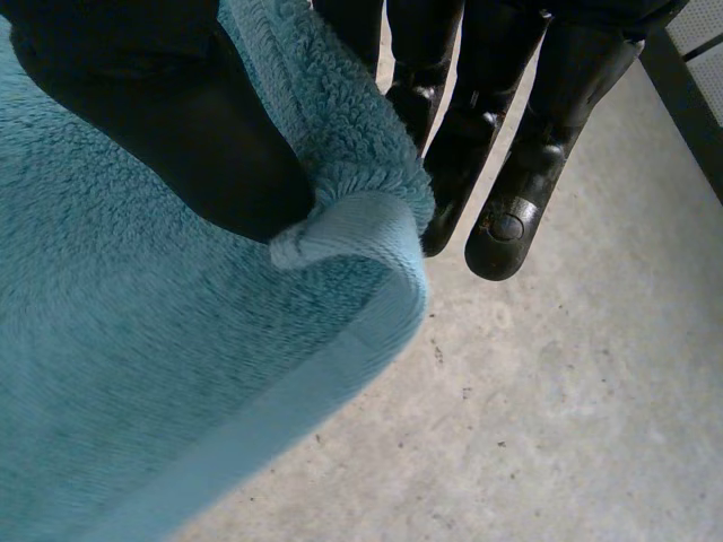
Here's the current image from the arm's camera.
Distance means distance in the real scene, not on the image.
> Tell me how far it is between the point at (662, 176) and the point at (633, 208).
Roughly 146 mm in a straight line.
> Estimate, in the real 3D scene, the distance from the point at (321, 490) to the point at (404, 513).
Roughly 123 mm.
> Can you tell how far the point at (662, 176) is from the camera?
The camera is 969 mm from the point at (662, 176).
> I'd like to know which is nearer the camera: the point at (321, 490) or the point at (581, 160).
The point at (321, 490) is closer.
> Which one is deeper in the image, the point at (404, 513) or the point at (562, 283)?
It's the point at (562, 283).
